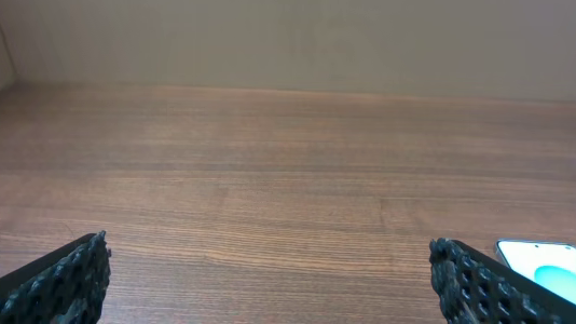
Prompt: In tool terms, how much left/right and up/down until the tool tip points at the phone at (x=551, y=264), in centimeters?
Response: right by 23.4 cm, down by 15.9 cm

Prompt: The phone at (x=551, y=264) — how far ahead of the fingertips along the approach axis, in centimeters?
Response: 14.4 cm

